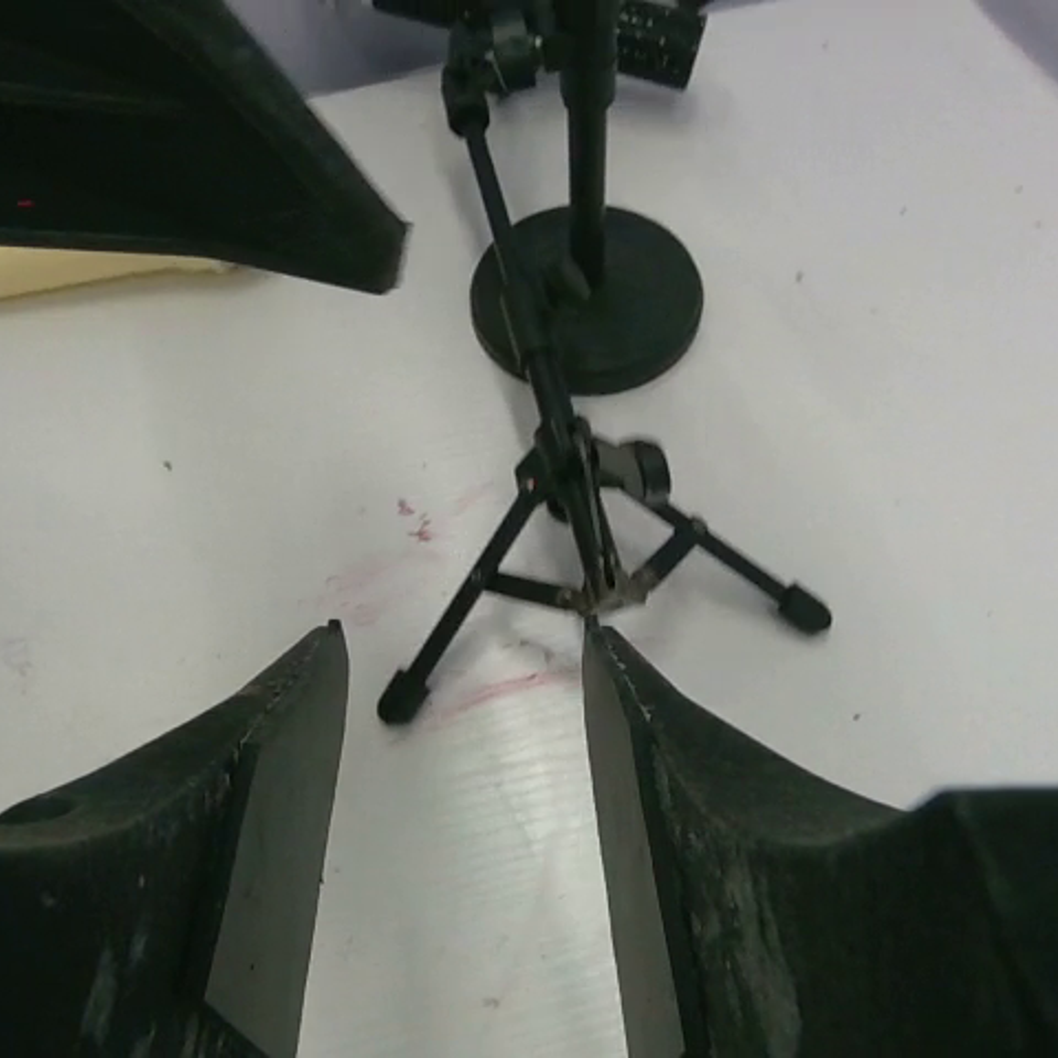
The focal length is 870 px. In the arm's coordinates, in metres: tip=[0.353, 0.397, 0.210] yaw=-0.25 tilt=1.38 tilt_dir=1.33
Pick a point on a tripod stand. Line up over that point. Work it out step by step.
Tripod stand: at (569, 463)
Where the gripper would land: (500, 845)
Gap right in the image ~ 0.028 m
Gap up in the image ~ 0.122 m
Image right, in the arm's axes = (cos(yaw), sin(yaw)) = (cos(-0.25), sin(-0.25)) = (0.969, -0.247)
Image up, in the arm's axes = (-sin(yaw), cos(yaw)) = (0.247, 0.969)
Move = gap right * image right + gap up * image up = 0.028 * (0.969, -0.247) + 0.122 * (0.247, 0.969) = (0.057, 0.111) m
Target = tip + move = (0.353, 0.397) + (0.057, 0.111) = (0.410, 0.508) m
Distance to move = sqrt(0.057**2 + 0.111**2) = 0.125 m
Lined up before moving (within 0.02 m)? 0.125 >= 0.02, so no
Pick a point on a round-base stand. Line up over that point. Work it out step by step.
Round-base stand: at (622, 336)
Where the gripper would land: (500, 845)
Gap right in the image ~ 0.060 m
Gap up in the image ~ 0.225 m
Image right, in the arm's axes = (cos(yaw), sin(yaw)) = (cos(-0.25), sin(-0.25)) = (0.969, -0.247)
Image up, in the arm's axes = (-sin(yaw), cos(yaw)) = (0.247, 0.969)
Move = gap right * image right + gap up * image up = 0.060 * (0.969, -0.247) + 0.225 * (0.247, 0.969) = (0.114, 0.203) m
Target = tip + move = (0.353, 0.397) + (0.114, 0.203) = (0.467, 0.600) m
Distance to move = sqrt(0.114**2 + 0.203**2) = 0.233 m
Lined up before moving (within 0.02 m)? 0.233 >= 0.02, so no
